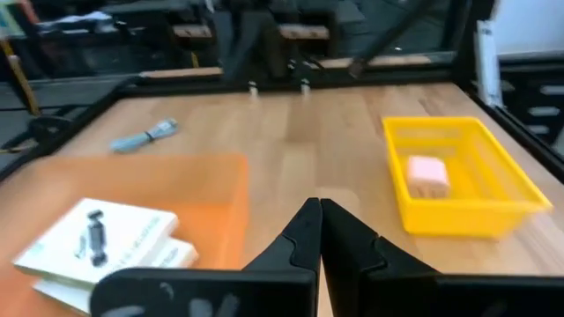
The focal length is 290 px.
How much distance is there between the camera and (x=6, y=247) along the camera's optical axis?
29.4cm

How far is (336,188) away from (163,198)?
212mm

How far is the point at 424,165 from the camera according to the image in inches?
12.80

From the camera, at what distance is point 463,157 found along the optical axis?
1.177ft

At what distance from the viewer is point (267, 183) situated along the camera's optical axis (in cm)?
36.6

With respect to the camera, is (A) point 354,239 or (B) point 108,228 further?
(B) point 108,228

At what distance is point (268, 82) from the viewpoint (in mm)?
594

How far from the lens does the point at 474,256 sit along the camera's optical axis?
0.259 m

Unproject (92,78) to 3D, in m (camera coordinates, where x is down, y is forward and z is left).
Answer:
(-0.987, 3.377, 2.304)

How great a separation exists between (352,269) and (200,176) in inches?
11.33

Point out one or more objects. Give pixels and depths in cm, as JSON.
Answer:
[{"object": "pink block", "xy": [426, 174], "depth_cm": 31.1}]

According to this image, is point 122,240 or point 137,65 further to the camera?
point 137,65

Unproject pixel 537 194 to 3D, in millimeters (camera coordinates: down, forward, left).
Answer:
(28, 239, -214)

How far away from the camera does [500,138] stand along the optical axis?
407 mm

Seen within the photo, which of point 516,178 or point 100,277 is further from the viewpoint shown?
point 516,178

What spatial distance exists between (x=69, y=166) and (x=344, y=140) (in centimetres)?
36.1

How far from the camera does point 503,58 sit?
1.924 feet

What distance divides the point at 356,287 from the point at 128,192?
0.354m
